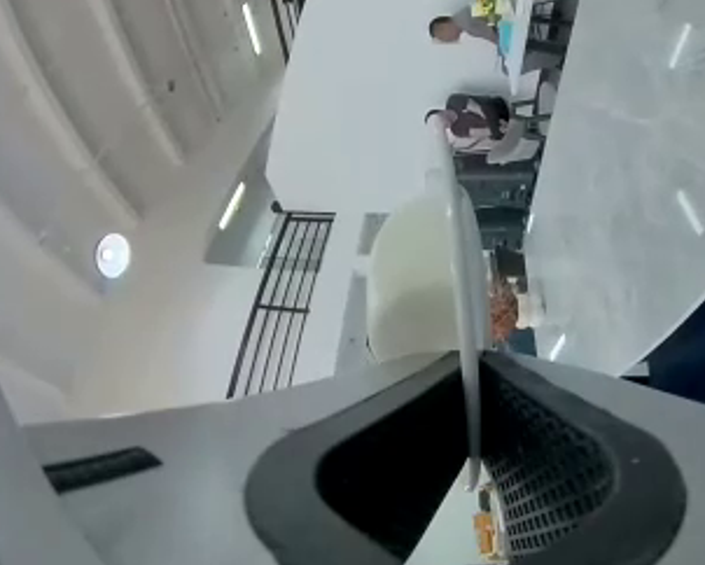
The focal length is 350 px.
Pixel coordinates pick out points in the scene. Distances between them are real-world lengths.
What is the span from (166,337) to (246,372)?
143.9 cm

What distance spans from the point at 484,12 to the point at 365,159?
3242mm

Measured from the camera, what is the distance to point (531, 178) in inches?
129.06

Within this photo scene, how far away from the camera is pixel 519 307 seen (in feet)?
3.181

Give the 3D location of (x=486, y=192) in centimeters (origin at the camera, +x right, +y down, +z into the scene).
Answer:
(145.6, -96.6, 361.8)

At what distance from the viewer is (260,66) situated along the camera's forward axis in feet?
26.764

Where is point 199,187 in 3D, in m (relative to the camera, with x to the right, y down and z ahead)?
(-2.997, -1.661, 6.821)

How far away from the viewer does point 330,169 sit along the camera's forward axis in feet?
15.991

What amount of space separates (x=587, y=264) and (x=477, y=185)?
3.220 meters

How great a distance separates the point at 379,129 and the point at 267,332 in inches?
120.88

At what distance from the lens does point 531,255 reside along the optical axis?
111.4 centimetres

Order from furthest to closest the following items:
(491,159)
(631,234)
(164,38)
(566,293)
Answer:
1. (164,38)
2. (491,159)
3. (566,293)
4. (631,234)

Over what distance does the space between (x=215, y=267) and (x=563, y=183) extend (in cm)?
573.9

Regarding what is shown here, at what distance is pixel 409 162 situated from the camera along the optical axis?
4.325 meters

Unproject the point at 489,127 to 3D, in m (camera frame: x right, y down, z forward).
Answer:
(1.243, -1.449, 2.926)

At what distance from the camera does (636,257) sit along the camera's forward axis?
40.3cm

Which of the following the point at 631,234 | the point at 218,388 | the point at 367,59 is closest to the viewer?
the point at 631,234

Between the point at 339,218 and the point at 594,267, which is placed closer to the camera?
the point at 594,267

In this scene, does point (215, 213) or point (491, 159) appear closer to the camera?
point (491, 159)

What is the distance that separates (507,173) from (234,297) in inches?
164.25

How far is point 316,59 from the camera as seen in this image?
133.96 inches

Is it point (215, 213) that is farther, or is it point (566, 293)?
point (215, 213)

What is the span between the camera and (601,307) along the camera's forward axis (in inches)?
21.44
